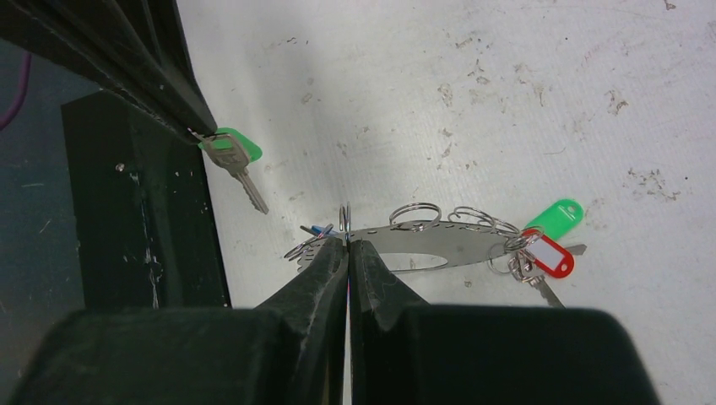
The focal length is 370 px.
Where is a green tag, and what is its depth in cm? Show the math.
Position in the image: (555, 215)
Endpoints: (547, 208), (566, 233)
Size in the image = √((566 − 547)² + (233 − 208)²) = 31 px
Real size ≈ 2.3 cm
Distance = focal length × real size / size in the image = 370 × 2.3 / 31 = 27.5 cm
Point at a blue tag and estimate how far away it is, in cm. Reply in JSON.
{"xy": [319, 229], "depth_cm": 30.8}
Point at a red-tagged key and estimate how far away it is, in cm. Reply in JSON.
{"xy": [550, 256], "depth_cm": 27.5}
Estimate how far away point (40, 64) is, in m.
0.384
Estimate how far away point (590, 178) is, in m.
0.285
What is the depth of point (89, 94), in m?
0.368
